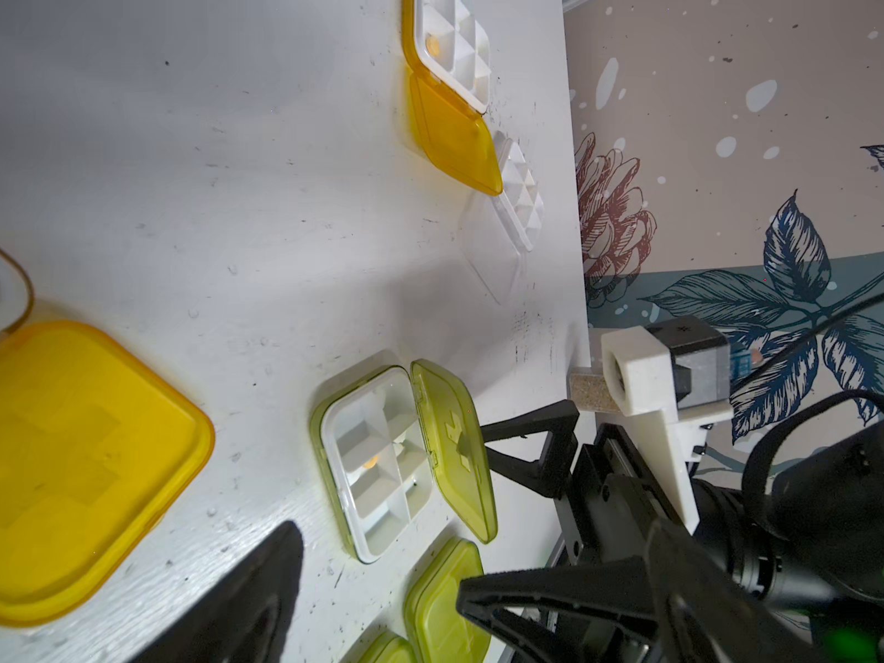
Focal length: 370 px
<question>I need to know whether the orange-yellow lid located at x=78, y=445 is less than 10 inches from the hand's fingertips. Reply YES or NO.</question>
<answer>YES</answer>
